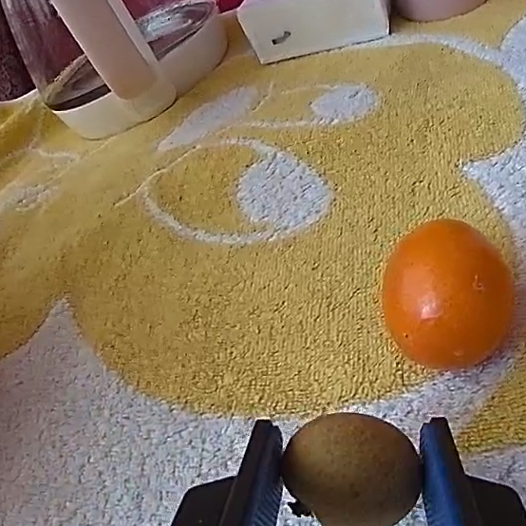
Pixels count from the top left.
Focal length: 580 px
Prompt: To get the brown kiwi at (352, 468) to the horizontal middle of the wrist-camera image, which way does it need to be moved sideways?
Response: left

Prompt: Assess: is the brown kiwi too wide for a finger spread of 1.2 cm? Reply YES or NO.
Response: YES

